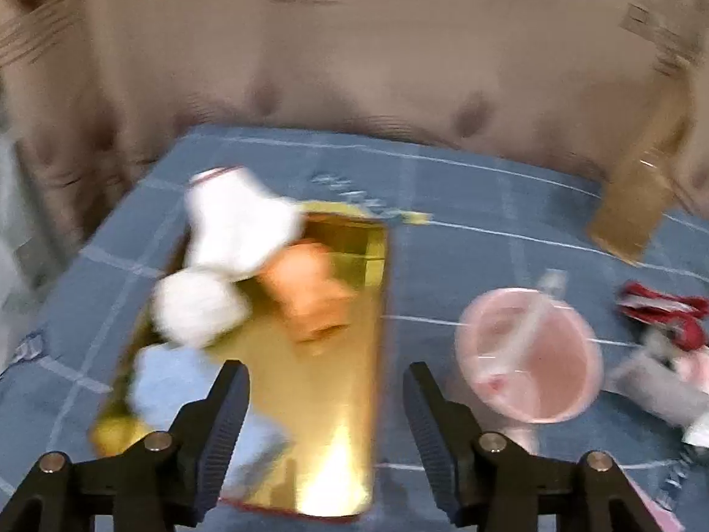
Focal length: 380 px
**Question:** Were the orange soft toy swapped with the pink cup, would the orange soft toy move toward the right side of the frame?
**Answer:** Yes.

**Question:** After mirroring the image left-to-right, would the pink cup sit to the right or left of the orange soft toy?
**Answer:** Left.

